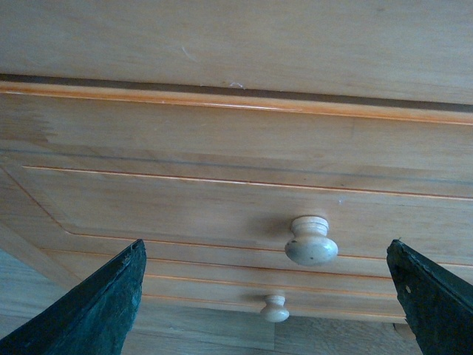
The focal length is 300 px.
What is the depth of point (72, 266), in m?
0.246
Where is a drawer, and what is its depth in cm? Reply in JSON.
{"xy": [185, 200], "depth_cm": 14.0}
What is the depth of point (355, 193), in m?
0.123
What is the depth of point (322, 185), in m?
0.121
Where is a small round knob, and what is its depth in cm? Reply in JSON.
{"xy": [310, 241], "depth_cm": 13.1}
